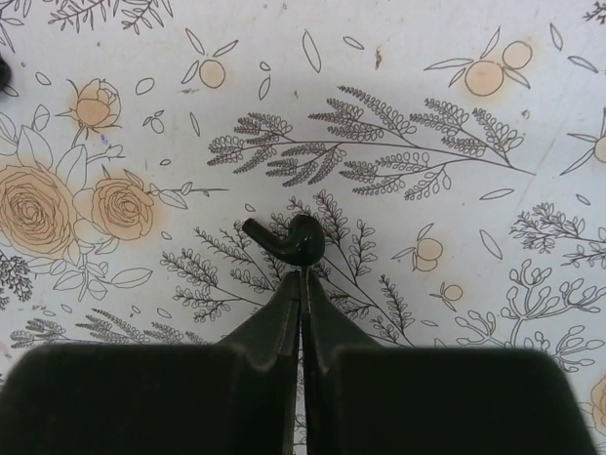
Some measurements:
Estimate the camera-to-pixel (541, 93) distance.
120 mm.
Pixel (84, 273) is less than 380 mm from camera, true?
Yes.
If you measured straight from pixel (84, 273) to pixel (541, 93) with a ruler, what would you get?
187 mm.
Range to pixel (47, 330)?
180 mm.
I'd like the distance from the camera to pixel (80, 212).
157 mm.
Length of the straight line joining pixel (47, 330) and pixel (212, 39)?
153 mm.
